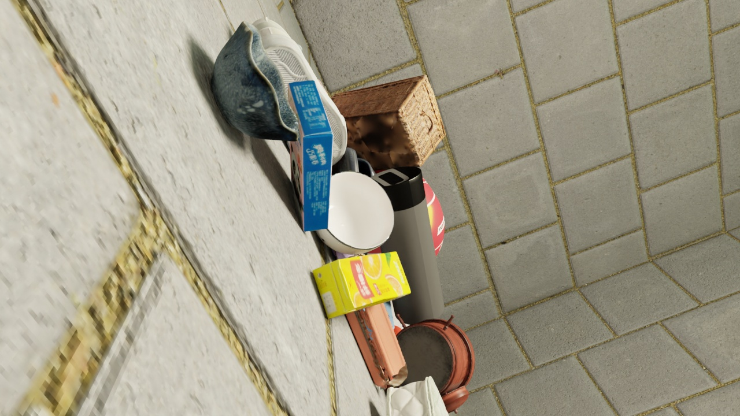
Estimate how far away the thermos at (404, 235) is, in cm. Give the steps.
Edges: (394, 168), (420, 321)
Actual span across the line of sight ≈ 23.9 cm
Apparent span = √((420 − 394)² + (321 − 168)²) = 155 px
Focal length ≈ 530 px
Distance from the camera = focal length × actual span / apparent span = 530 × 23.9 / 155 = 81.7 cm
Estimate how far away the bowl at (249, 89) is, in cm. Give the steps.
Edges: (241, 22), (291, 140)
Actual span across the line of sight ≈ 11.6 cm
Apparent span = √((291 − 241)² + (140 − 22)²) = 128 px
Distance from the camera = focal length × actual span / apparent span = 530 × 11.6 / 128 = 48.0 cm
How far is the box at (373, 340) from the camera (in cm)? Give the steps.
Edges: (366, 308), (397, 386)
Actual span across the line of sight ≈ 11.1 cm
Apparent span = √((397 − 366)² + (386 − 308)²) = 84 px
Distance from the camera = focal length × actual span / apparent span = 530 × 11.1 / 84 = 70.0 cm
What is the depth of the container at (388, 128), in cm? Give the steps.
Edges: (347, 142), (442, 122)
Actual span across the line of sight ≈ 16.4 cm
Apparent span = √((442 − 347)² + (142 − 122)²) = 97 px
Distance from the camera = focal length × actual span / apparent span = 530 × 16.4 / 97 = 89.6 cm
